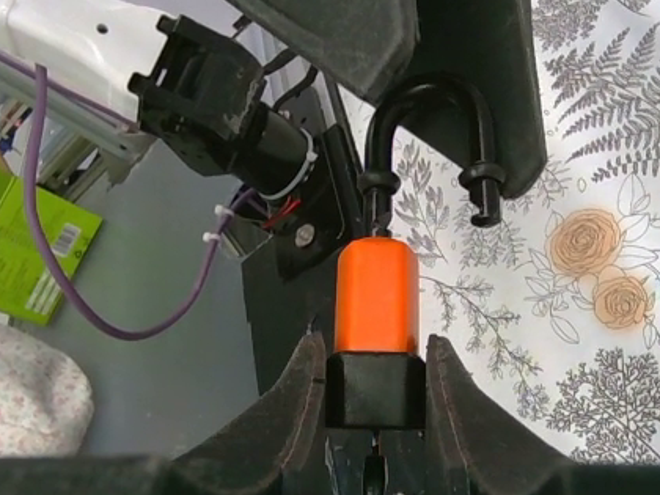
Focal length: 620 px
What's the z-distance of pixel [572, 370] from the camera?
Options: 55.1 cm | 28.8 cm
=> 28.8 cm
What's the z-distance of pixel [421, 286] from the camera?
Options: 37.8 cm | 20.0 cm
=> 37.8 cm
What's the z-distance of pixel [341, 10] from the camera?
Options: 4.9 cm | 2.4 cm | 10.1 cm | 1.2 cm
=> 10.1 cm
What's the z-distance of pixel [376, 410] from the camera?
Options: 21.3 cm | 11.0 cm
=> 11.0 cm
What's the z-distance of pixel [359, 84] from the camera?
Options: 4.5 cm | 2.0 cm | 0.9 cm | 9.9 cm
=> 9.9 cm
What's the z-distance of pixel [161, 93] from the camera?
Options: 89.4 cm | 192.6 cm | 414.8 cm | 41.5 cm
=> 41.5 cm
